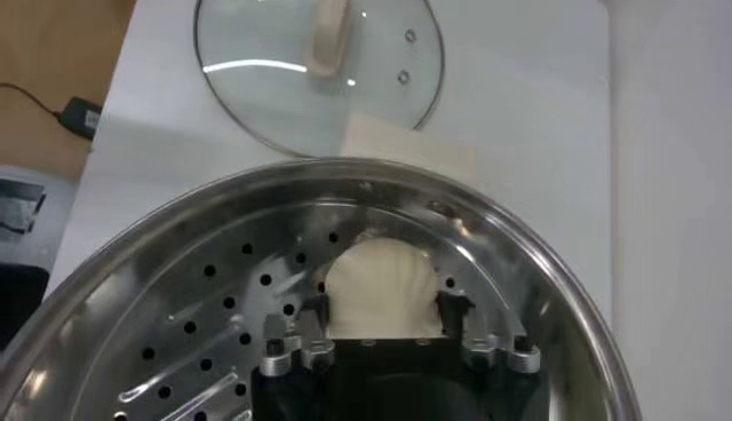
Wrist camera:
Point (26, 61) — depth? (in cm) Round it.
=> Looks like 99 cm.
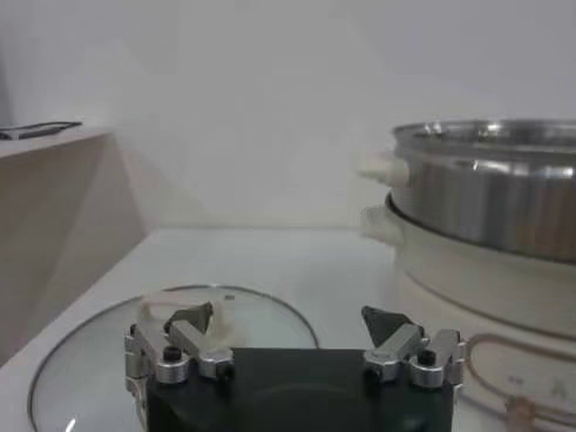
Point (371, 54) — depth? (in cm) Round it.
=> Looks like 67 cm.
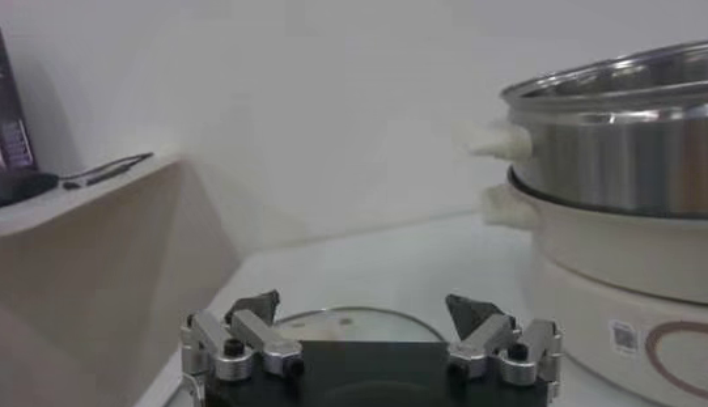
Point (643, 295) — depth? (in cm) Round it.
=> Looks like 28 cm.
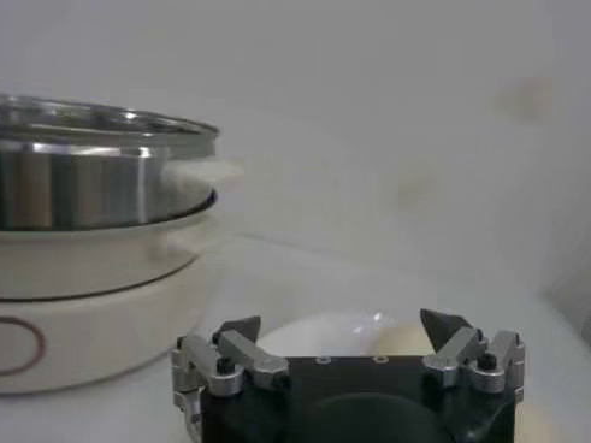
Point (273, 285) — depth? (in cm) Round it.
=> Looks like 60 cm.
